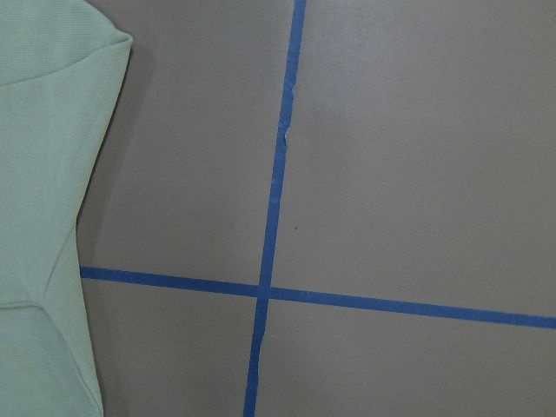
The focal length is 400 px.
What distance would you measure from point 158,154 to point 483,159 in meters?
0.28

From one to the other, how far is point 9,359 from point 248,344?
7.90 inches

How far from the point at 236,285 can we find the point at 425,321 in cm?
16.4

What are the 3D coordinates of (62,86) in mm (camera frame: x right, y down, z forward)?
(-182, -102, 338)

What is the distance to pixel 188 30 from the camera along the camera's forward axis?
1.124 feet

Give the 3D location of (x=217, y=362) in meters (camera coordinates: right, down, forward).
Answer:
(-0.052, 0.131, 0.339)

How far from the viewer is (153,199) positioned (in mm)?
340

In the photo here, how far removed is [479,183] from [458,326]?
0.406 feet

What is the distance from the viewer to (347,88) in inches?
13.56

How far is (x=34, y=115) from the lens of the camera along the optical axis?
339 mm

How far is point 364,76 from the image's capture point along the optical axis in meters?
0.34

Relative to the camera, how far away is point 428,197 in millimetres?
345

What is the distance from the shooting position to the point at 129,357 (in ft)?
1.11

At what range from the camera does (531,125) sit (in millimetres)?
347

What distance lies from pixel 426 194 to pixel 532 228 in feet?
0.32

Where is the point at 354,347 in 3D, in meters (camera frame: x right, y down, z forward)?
(0.064, 0.120, 0.342)

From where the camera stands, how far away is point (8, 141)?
33.9 cm

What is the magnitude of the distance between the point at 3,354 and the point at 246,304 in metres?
0.21
